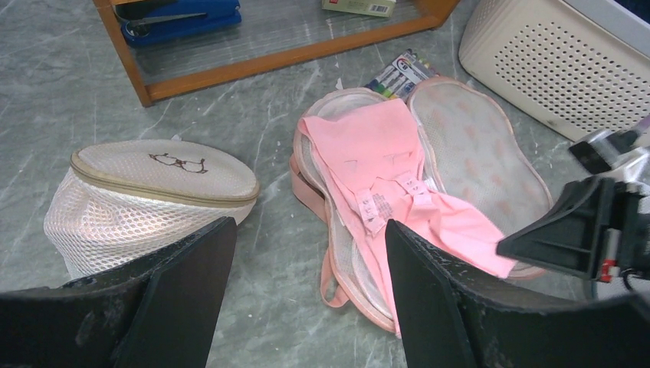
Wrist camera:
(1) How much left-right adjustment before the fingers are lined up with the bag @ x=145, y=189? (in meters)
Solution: 0.13 m to the left.
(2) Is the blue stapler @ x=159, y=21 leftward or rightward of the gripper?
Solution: Left.
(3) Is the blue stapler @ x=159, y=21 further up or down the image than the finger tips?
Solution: Up.
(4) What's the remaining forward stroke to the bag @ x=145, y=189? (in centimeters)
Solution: 7 cm.
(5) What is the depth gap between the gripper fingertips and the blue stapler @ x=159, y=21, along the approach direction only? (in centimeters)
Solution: 34 cm.
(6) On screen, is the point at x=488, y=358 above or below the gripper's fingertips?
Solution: Below.
